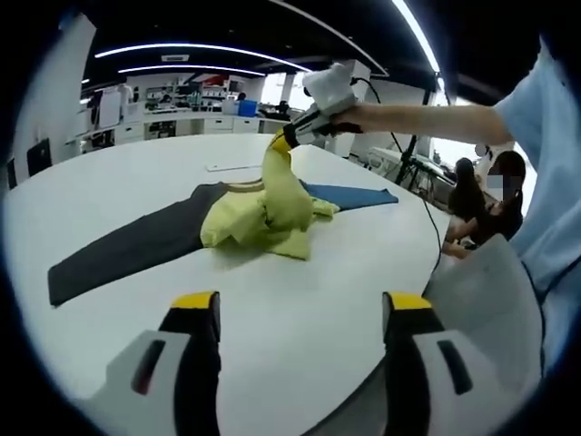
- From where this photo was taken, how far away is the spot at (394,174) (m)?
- 2.214 m
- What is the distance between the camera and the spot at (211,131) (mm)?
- 2041 mm
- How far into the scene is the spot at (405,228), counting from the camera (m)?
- 0.450 m
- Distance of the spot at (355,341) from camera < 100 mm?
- No
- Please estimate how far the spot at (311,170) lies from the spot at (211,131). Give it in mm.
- 1970 mm
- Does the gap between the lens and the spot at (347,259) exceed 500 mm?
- No
